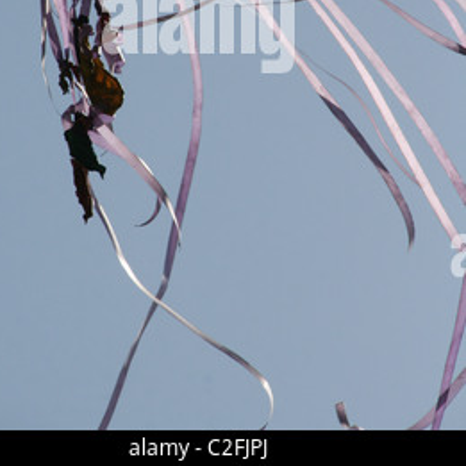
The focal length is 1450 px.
the deflated balloon scrap at (83, 161) distance from lens: 119.2 cm.
length estimate for the deflated balloon scrap at (83, 161): 8.5 cm.
